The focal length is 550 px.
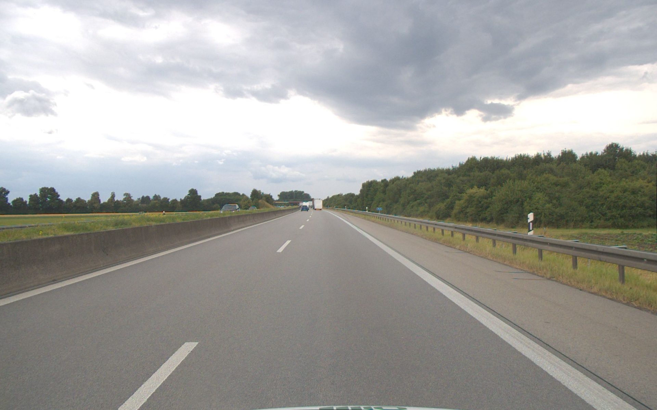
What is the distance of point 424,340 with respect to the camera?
20.8ft

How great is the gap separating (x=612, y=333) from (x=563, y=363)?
1.63 metres

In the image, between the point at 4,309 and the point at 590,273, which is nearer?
the point at 4,309

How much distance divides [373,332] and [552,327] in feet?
7.77

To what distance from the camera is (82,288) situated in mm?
10315

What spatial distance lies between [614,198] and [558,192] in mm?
6679

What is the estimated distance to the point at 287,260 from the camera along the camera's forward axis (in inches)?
617

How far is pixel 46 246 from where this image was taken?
11216 millimetres

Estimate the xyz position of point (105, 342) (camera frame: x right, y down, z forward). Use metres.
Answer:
(-2.57, 1.51, 6.23)

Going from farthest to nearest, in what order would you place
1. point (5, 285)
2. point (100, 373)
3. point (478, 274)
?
1. point (478, 274)
2. point (5, 285)
3. point (100, 373)

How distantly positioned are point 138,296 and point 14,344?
331 centimetres

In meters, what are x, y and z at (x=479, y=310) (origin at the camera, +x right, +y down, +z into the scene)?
(2.16, 1.54, 8.21)

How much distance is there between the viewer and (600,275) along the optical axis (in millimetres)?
11946

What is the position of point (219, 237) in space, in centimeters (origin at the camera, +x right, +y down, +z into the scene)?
(-544, 165, 2637)

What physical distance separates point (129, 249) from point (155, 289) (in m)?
6.14

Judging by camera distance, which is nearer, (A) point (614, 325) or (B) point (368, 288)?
(A) point (614, 325)

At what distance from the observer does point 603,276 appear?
36.2ft

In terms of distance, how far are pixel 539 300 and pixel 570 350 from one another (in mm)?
3235

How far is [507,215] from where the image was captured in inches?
2889

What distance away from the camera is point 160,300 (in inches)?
351

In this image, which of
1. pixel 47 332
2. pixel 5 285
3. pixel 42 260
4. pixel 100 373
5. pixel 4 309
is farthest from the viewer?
pixel 42 260

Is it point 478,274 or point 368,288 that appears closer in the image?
point 368,288

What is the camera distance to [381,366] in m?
5.39
